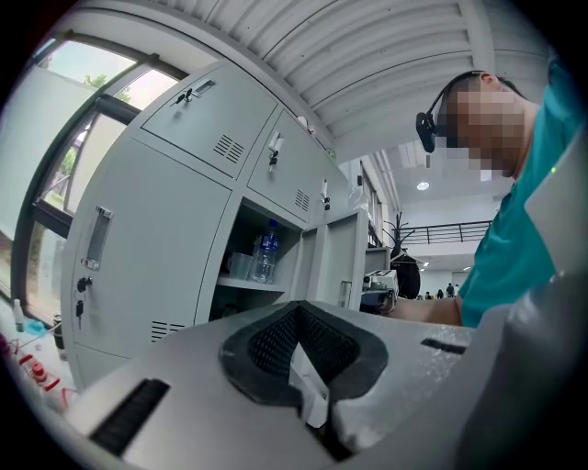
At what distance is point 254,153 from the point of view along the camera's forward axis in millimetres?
358

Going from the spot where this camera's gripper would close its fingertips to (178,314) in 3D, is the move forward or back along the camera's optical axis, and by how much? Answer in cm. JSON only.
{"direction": "forward", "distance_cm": 9.2}

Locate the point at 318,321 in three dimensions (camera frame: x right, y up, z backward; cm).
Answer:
(1.4, -5.3, -7.5)

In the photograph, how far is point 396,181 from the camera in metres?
4.404

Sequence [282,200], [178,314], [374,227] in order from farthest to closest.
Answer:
[374,227] > [282,200] > [178,314]

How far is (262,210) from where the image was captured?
38.4cm

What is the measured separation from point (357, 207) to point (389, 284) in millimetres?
817

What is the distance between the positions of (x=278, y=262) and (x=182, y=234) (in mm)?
358

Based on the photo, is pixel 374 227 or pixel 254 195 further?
pixel 374 227

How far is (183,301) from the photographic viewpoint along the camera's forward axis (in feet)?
0.702

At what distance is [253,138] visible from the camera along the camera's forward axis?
0.355m

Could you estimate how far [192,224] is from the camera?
24.3 centimetres

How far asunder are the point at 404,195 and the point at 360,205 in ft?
18.923

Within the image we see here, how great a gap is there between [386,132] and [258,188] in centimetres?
158.4

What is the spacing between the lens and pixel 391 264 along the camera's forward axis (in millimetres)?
1162

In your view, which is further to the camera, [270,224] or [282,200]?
[270,224]

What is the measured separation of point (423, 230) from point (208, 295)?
262.35 inches

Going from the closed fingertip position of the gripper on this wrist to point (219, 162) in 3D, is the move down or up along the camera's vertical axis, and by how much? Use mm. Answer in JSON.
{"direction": "up", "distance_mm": 222}

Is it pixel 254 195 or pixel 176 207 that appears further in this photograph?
pixel 254 195

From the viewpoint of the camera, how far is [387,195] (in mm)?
5021

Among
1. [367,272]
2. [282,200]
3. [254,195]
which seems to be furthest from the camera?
[367,272]

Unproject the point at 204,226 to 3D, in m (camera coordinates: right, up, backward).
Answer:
(-0.191, 0.016, -0.261)

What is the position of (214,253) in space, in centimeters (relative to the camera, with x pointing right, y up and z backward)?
(-17.3, -4.3, -27.2)

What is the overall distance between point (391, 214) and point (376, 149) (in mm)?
5636

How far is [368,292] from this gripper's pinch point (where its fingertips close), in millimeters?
228

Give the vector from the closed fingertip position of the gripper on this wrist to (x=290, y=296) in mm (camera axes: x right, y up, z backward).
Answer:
(-23, -150, -317)

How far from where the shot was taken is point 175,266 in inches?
8.37
